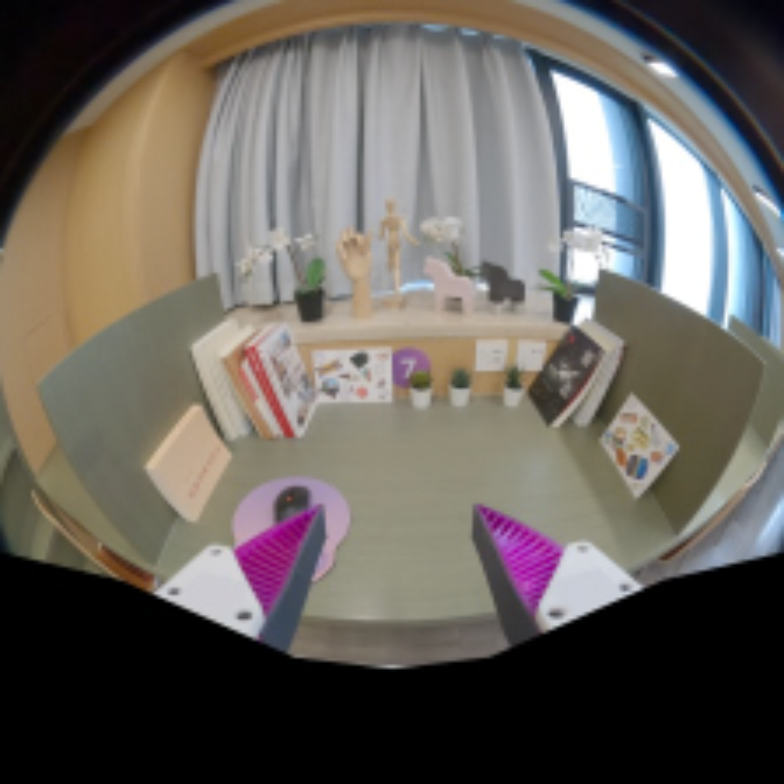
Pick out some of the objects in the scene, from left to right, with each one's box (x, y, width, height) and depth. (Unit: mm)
book: [144, 406, 87, 116]; 505 mm
book: [192, 318, 60, 123]; 638 mm
book: [220, 326, 56, 112]; 620 mm
white orchid plant: [238, 228, 88, 66]; 789 mm
book: [245, 322, 70, 116]; 654 mm
black computer mouse: [273, 486, 39, 36]; 496 mm
book: [312, 346, 80, 56]; 818 mm
wooden hand model: [336, 228, 35, 90]; 722 mm
wooden mannequin figure: [378, 200, 42, 108]; 790 mm
small potted plant: [410, 371, 20, 39]; 795 mm
white orchid plant: [420, 217, 60, 59]; 785 mm
pink horse figurine: [424, 256, 52, 59]; 792 mm
small potted plant: [448, 368, 24, 38]; 786 mm
black horse figurine: [480, 262, 45, 42]; 786 mm
small potted plant: [504, 364, 21, 42]; 779 mm
book: [528, 326, 78, 101]; 712 mm
white orchid plant: [539, 228, 70, 73]; 610 mm
book: [574, 318, 49, 109]; 639 mm
book: [602, 396, 77, 101]; 520 mm

